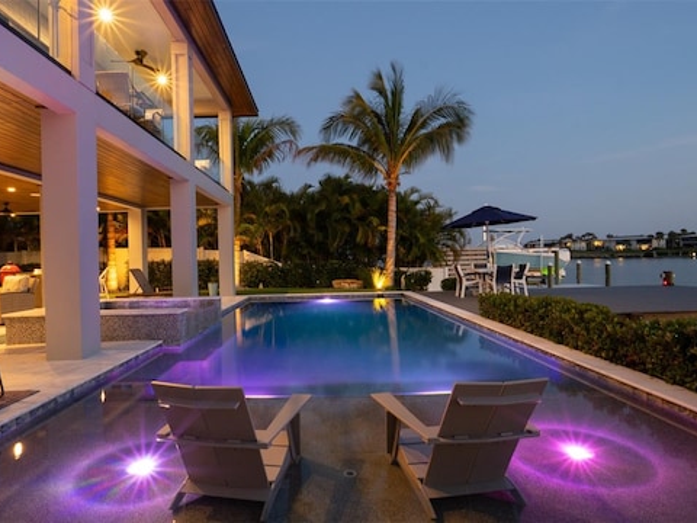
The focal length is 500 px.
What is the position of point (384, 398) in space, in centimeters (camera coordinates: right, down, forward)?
(25, 97, 351)

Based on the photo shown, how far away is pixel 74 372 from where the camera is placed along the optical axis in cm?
541

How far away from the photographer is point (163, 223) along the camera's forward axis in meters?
23.5

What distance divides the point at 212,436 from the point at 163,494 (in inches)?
27.0

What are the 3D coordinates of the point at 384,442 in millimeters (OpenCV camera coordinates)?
(260, 1350, 3726)

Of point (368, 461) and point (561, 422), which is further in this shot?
point (561, 422)

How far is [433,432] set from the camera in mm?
2753

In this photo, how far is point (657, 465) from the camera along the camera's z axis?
10.9 ft

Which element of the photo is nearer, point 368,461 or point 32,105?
point 368,461

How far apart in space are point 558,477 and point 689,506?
0.65 m

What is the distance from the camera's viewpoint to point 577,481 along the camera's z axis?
10.2ft

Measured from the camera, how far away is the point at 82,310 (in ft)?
19.9

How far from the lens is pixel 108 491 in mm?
2860

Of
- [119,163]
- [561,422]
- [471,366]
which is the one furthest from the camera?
[119,163]

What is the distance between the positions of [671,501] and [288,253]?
65.0 ft

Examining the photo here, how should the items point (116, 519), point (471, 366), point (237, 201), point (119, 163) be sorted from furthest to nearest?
point (237, 201)
point (119, 163)
point (471, 366)
point (116, 519)

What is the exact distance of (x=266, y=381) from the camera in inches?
230

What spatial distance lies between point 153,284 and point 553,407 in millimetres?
16995

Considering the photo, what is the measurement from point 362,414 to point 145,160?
6581mm

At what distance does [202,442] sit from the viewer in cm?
250

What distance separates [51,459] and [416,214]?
19.2 m

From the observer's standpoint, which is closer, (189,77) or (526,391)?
(526,391)

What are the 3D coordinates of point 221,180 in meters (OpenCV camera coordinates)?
(-3.91, -2.47, 14.97)
